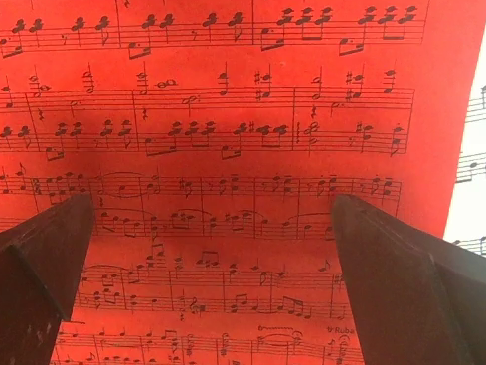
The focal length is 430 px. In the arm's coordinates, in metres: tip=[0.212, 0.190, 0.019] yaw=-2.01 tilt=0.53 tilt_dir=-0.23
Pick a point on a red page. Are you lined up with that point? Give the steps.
Red page: pixel (197, 64)
Going straight down, the gripper lands at: (214, 196)
Offset right in the image ≈ -0.006 m
Offset up in the image ≈ 0.047 m
Image right, in the arm's axes = (cos(yaw), sin(yaw)) = (cos(-2.01), sin(-2.01)) = (-0.425, -0.905)
Image up, in the arm's axes = (-sin(yaw), cos(yaw)) = (0.905, -0.425)
Move = offset right * image right + offset up * image up = -0.006 * (-0.425, -0.905) + 0.047 * (0.905, -0.425) = (0.045, -0.015) m
New position = tip + move = (0.212, 0.190) + (0.045, -0.015) = (0.257, 0.175) m
Distance to move = sqrt(0.045^2 + (-0.015)^2) = 0.047 m
Lined up (within 0.02 m)? 0.047 >= 0.02, so no
